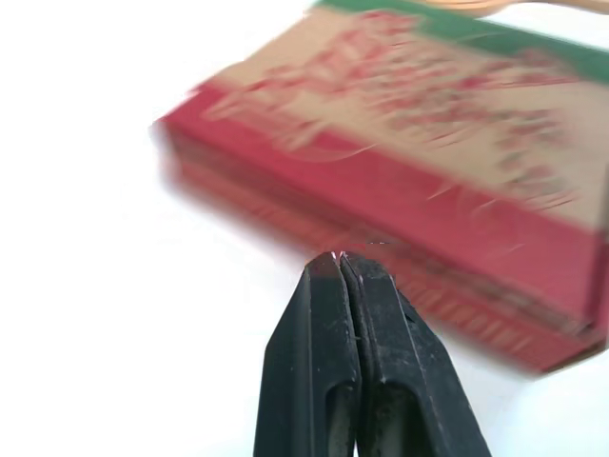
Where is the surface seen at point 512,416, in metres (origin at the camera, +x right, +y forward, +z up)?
(0.092, 0.170, -0.084)

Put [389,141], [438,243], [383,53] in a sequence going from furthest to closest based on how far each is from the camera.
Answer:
[383,53] → [389,141] → [438,243]

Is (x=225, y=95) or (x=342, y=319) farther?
(x=225, y=95)

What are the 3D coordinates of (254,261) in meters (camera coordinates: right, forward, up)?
(-0.031, 0.215, -0.018)

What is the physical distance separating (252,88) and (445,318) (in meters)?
0.164

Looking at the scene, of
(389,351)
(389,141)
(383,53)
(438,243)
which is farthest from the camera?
(383,53)

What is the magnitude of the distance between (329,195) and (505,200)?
0.076 meters

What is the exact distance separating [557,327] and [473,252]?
0.134ft

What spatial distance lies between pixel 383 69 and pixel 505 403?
0.627 feet

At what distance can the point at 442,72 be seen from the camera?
22.3 centimetres

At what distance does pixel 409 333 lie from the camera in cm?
6.5

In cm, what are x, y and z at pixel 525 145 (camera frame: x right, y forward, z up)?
(10.7, 18.6, 4.2)

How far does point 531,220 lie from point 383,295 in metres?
0.117

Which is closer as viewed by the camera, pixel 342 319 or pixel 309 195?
pixel 342 319

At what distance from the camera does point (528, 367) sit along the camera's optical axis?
0.171 m

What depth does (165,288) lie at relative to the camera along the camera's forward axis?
0.202 m

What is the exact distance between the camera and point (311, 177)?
171 millimetres

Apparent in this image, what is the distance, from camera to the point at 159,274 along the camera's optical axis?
0.206 meters

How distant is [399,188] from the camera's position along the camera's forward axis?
0.545 feet

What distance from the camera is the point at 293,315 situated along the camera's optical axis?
0.072m

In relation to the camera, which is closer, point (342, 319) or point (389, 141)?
point (342, 319)

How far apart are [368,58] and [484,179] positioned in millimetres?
118

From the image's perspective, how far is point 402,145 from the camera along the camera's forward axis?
0.604ft
